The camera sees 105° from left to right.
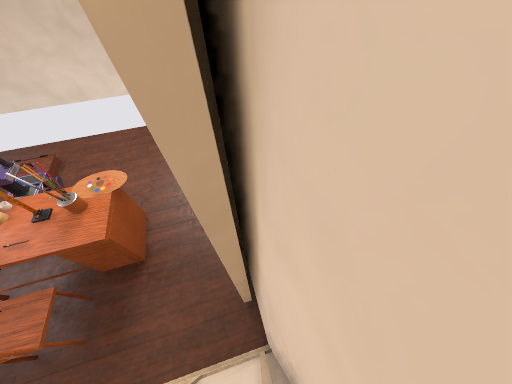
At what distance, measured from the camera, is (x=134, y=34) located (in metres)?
0.176

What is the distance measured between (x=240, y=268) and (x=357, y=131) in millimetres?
918

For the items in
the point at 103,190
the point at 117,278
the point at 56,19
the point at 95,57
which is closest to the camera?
the point at 103,190

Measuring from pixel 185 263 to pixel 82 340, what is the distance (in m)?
1.075

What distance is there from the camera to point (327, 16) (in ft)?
0.258

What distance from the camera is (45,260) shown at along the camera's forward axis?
2.304m

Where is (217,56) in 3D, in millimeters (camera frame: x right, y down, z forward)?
(-84, -297, 433)

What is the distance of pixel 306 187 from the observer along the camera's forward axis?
0.138 metres

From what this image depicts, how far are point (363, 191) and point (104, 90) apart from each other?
5.592 m

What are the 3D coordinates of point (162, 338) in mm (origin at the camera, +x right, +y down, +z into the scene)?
(-890, 1394, 1878)

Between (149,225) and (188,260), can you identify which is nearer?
(188,260)

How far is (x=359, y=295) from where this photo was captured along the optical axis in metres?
0.105

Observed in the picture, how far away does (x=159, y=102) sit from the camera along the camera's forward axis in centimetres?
22.8

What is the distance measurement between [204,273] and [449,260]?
2413mm

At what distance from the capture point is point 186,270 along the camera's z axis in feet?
7.306

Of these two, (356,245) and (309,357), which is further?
(309,357)

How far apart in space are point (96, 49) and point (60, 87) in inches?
44.24

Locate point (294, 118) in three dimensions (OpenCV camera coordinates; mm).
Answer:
(25, -49, 130)

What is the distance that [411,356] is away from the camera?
0.258 feet

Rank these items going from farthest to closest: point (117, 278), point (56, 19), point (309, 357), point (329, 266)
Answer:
point (56, 19) > point (117, 278) > point (309, 357) > point (329, 266)

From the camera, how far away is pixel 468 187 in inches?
1.85

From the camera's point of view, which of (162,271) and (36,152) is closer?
(162,271)

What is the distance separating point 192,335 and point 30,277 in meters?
1.975
